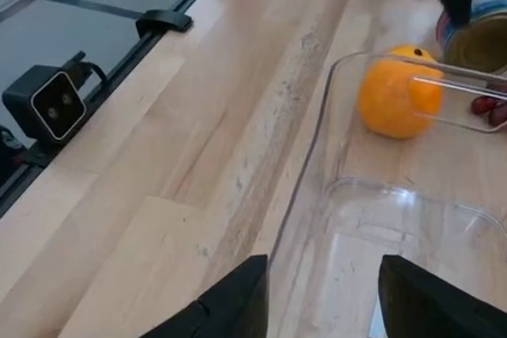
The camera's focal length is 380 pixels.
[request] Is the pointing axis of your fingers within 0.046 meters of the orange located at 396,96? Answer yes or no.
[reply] no
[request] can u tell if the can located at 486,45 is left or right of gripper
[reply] right
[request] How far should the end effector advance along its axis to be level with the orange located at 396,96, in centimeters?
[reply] 21.2 centimeters
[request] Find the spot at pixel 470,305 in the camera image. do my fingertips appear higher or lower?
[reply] higher
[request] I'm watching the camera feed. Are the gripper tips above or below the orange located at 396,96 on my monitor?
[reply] below
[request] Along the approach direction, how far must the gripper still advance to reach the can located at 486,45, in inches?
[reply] 11.4 inches
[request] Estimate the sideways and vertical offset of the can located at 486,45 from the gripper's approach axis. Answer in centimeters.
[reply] right: 17.9 centimeters; up: 7.1 centimeters
